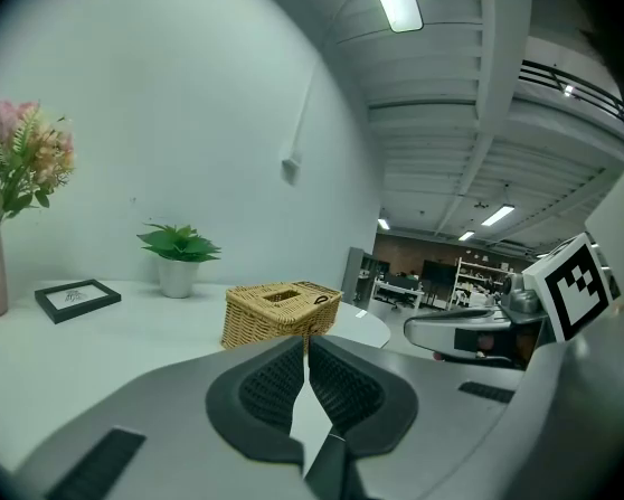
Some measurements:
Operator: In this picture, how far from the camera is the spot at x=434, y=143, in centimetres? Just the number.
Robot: 189.2
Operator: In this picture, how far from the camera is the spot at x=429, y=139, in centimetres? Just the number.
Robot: 184.6
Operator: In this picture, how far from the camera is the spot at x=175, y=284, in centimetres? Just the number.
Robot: 33.4
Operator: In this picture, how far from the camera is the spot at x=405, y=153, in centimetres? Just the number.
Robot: 238.1
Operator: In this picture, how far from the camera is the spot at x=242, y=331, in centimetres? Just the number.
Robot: 22.6
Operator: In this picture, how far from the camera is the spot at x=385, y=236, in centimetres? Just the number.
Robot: 560.3
